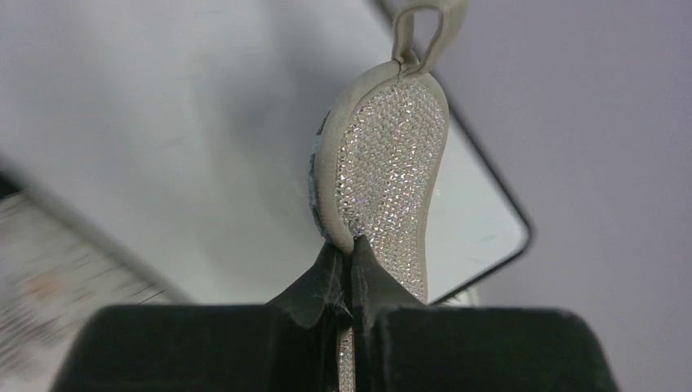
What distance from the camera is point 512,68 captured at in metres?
0.368

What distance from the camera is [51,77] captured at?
0.158 m

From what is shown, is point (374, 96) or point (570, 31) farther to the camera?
point (570, 31)

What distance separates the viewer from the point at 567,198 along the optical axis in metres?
0.378

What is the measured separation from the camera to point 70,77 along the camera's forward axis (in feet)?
0.518

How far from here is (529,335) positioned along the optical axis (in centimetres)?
3.2

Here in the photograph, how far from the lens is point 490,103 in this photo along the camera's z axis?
398mm

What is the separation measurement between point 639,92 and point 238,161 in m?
0.337

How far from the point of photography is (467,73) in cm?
40.5

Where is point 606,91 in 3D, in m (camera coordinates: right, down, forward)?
(0.234, -0.099, 0.317)

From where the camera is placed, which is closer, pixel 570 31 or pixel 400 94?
pixel 400 94

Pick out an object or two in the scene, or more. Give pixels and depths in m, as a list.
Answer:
- whiteboard (163, 122): 0.170 m

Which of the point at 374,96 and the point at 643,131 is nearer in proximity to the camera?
the point at 374,96

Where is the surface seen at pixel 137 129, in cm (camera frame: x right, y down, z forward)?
(-10.3, -3.4, 17.0)

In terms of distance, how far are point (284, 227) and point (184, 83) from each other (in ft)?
0.292

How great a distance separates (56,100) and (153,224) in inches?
2.89

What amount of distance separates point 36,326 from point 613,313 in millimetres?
513

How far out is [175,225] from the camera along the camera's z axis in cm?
19.7
